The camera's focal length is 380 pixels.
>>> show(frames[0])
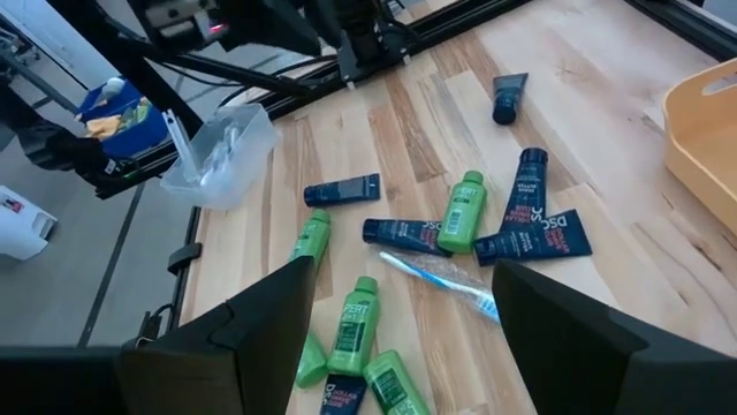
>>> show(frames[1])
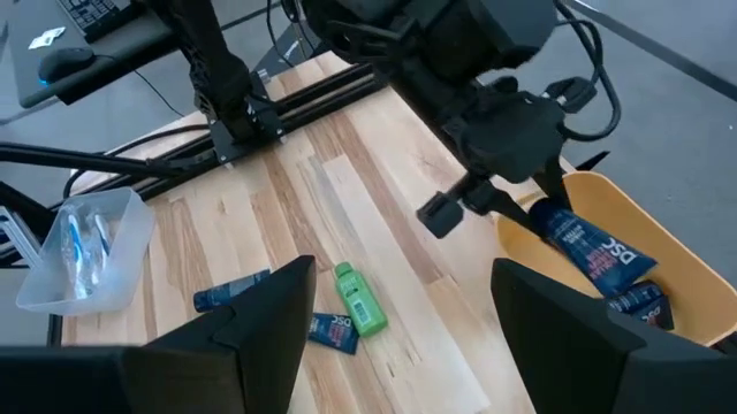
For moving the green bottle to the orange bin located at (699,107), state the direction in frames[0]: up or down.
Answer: up
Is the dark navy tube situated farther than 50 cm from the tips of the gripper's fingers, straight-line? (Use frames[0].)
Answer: nope
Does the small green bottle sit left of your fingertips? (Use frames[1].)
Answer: yep
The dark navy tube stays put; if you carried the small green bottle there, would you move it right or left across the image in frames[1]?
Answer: right
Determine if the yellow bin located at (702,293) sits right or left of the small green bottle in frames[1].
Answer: right
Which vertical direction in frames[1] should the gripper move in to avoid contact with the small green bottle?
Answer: up
